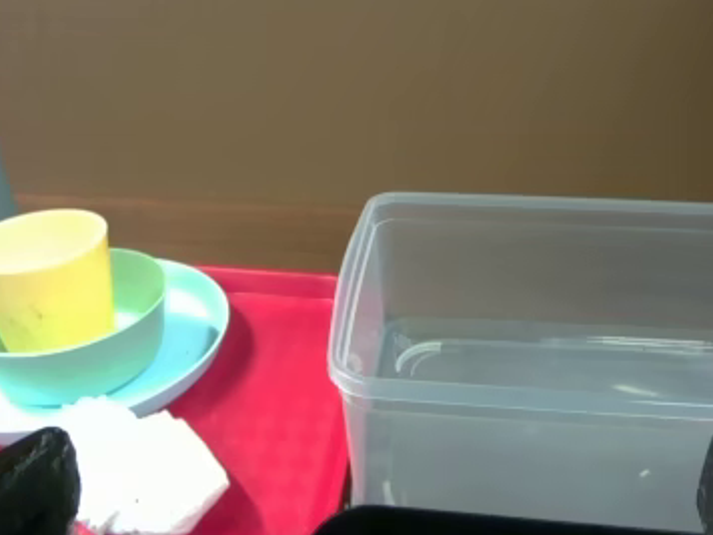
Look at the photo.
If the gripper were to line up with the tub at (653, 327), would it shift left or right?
Right.
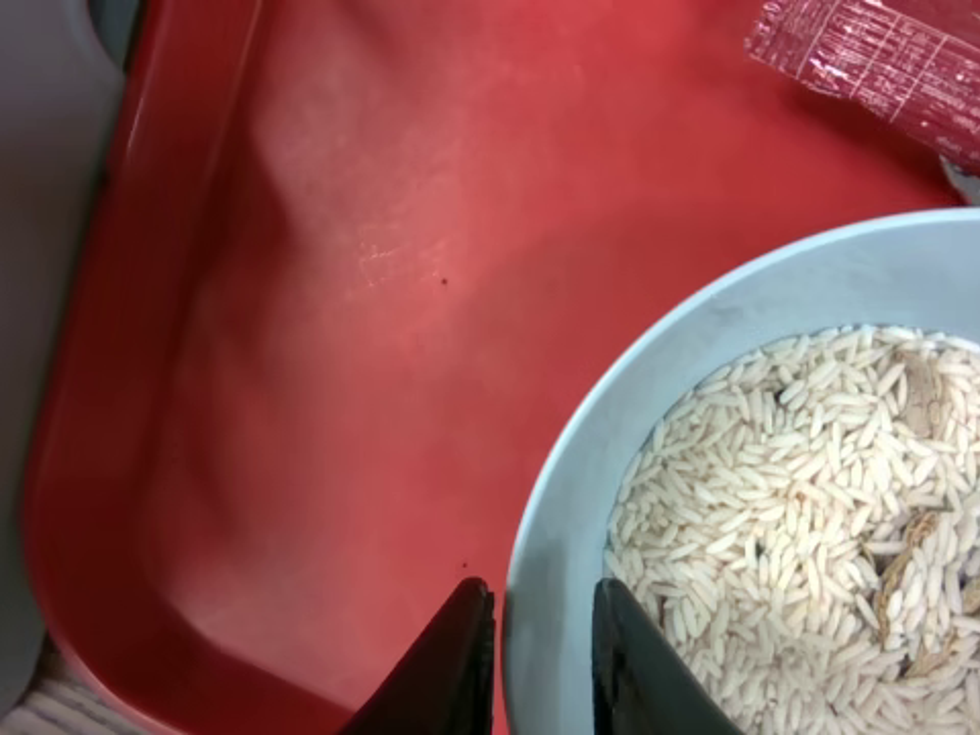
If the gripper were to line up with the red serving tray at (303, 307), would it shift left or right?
Left.
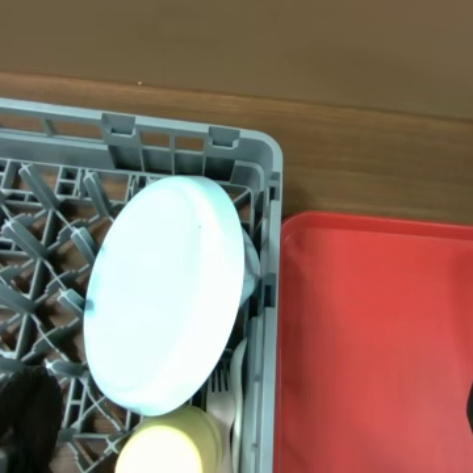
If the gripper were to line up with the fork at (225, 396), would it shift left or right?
Left.
